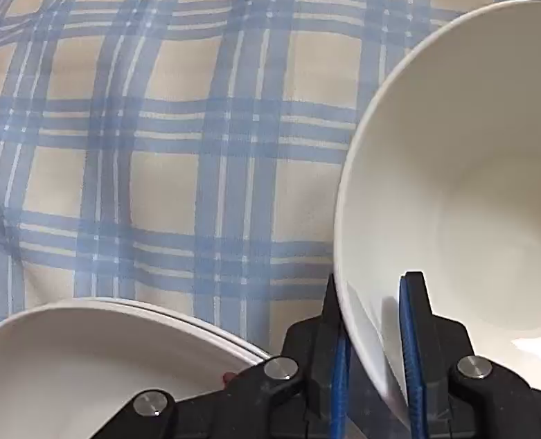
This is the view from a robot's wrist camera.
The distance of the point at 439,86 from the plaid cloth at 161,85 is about 4.3 inches.
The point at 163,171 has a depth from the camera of 6.2 inches.
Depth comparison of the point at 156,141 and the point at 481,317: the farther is the point at 156,141.
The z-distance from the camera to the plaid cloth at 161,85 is 6.4 inches.
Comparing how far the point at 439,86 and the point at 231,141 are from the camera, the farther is the point at 231,141.
